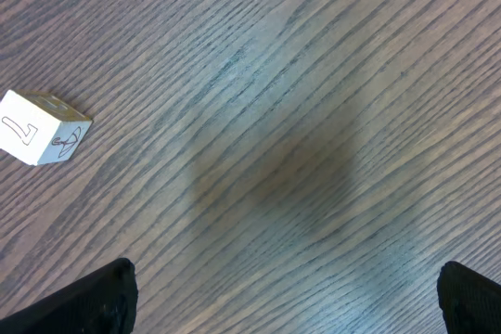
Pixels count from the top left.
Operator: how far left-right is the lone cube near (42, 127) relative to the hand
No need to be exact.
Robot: 13 cm to the left
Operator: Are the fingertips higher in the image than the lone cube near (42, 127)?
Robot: no
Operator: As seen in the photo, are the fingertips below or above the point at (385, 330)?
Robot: above
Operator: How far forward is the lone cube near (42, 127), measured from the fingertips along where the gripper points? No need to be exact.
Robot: 8 cm
